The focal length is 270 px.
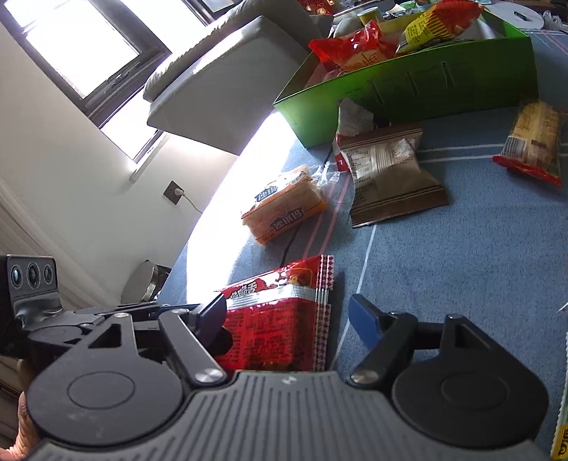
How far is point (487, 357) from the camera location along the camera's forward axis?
0.166 ft

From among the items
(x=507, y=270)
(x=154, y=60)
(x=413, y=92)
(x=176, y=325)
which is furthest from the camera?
(x=154, y=60)

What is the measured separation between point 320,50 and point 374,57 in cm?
6.9

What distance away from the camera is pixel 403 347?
0.220 feet

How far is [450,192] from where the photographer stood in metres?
0.153

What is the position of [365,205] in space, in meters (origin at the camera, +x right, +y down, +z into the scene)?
(0.057, -0.018, 0.183)

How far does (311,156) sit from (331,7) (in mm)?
2267

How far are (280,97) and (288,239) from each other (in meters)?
0.157

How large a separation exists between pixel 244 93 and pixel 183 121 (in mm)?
241

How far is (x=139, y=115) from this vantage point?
1.080 meters

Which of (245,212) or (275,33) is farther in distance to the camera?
(275,33)

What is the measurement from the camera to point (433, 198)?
0.512ft

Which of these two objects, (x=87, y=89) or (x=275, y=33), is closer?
(x=275, y=33)

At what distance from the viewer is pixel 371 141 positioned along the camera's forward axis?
8.00 inches

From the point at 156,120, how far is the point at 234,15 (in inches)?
15.87

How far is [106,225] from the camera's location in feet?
2.769

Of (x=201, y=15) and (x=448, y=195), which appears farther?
(x=201, y=15)

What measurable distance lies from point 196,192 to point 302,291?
116.6 centimetres

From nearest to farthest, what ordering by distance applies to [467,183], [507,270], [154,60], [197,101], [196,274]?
[507,270], [467,183], [196,274], [197,101], [154,60]

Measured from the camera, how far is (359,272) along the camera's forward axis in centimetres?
16.2

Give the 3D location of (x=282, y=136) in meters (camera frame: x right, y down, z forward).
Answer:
(-0.003, -0.130, 0.355)

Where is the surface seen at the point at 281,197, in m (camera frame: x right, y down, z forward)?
(-0.002, -0.026, 0.205)

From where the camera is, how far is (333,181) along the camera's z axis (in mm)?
233
